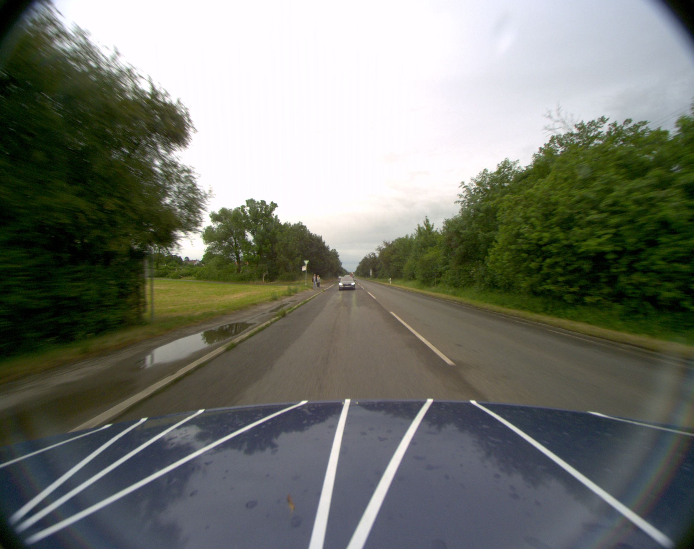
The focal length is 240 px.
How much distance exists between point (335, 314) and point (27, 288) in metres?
8.10

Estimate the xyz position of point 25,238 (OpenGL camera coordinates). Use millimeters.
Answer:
(-6175, 732, -4665)

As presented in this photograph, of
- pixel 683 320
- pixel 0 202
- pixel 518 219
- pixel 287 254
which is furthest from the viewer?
pixel 287 254

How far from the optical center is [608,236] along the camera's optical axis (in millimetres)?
7561

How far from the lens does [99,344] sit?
5.95 meters

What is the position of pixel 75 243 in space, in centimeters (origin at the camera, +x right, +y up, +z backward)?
(-627, 77, -560)

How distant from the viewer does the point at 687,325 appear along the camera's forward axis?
668cm

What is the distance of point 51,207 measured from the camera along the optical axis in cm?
460

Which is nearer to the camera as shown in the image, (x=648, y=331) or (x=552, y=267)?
(x=648, y=331)

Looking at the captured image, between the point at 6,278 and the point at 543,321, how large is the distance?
13.2 m

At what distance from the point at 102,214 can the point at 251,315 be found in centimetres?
588

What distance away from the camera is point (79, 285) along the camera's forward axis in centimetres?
552

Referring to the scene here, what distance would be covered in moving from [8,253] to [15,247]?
2.09 feet

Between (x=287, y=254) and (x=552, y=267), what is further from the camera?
(x=287, y=254)

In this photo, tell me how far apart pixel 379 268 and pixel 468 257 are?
59.5m

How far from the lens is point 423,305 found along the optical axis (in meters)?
13.6

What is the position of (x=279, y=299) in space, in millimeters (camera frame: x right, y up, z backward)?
(-4463, -1459, -15770)

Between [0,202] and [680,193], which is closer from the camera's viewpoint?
[0,202]

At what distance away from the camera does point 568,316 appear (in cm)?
905

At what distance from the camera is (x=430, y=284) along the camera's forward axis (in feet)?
97.1

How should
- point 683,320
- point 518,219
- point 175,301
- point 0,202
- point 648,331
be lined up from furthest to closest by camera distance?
point 175,301
point 518,219
point 648,331
point 683,320
point 0,202

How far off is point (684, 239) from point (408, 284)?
27966mm

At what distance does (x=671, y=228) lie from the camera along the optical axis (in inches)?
277
